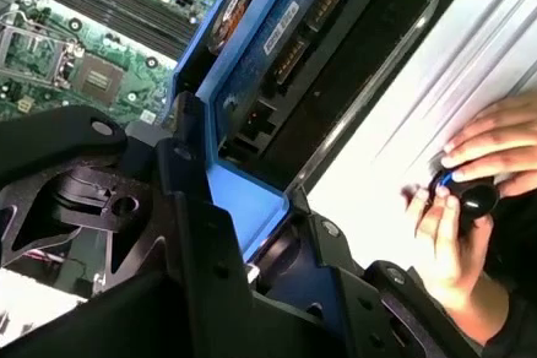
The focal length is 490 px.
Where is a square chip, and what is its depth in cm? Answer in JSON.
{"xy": [98, 79], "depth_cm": 45.9}
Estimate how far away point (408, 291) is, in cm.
11.7
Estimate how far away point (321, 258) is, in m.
0.12
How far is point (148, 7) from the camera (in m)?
0.42
